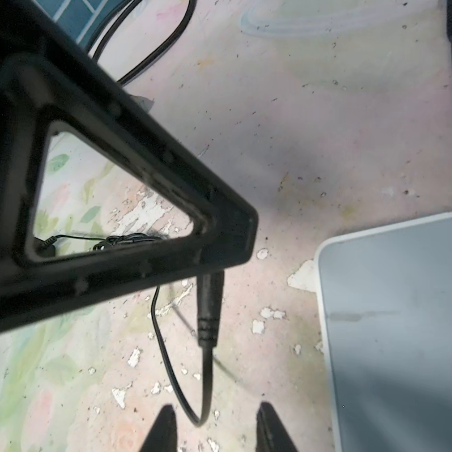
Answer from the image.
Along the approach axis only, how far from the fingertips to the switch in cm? 1.5
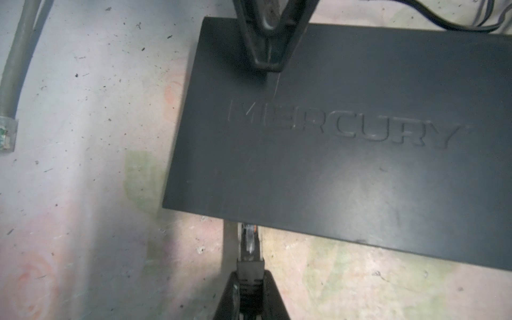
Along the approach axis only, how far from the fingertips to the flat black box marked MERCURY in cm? 3.2
